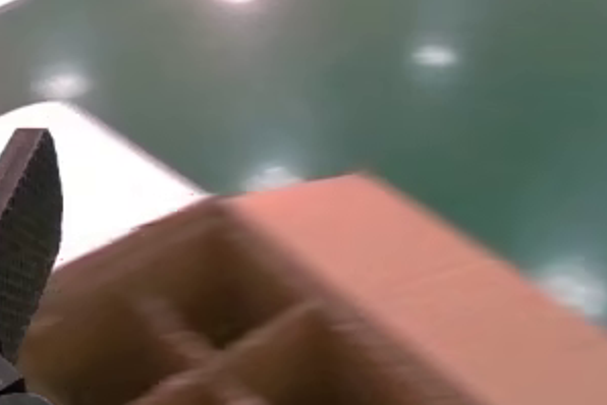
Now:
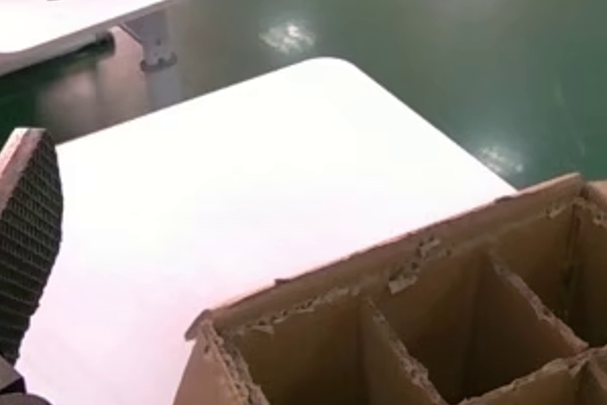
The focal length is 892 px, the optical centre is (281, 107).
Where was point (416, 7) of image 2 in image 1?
[168, 40]
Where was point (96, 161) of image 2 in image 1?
out of view
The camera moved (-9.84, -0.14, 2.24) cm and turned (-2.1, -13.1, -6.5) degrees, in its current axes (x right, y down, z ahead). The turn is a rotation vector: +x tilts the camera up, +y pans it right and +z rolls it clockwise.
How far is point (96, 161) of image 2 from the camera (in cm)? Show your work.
Match in image 1: out of view, so can't triangulate
Depth: about 107.5 cm
